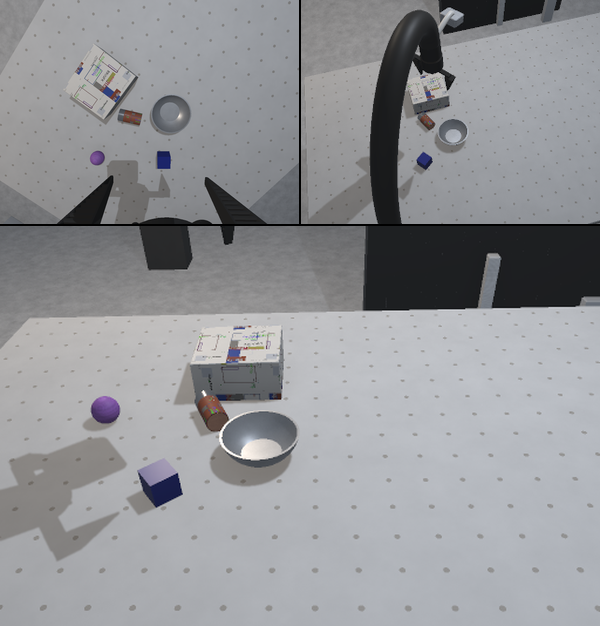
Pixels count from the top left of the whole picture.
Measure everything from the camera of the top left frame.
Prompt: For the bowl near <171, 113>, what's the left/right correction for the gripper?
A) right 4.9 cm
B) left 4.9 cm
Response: A

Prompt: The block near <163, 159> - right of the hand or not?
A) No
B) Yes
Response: B

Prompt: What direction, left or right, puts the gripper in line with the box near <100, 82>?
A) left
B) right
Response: A

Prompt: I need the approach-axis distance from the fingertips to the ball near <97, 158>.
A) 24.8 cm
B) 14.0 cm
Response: A

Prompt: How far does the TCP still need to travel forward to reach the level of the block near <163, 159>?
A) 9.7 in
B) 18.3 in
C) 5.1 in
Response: A

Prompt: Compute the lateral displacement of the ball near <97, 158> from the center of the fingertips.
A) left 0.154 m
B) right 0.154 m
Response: A

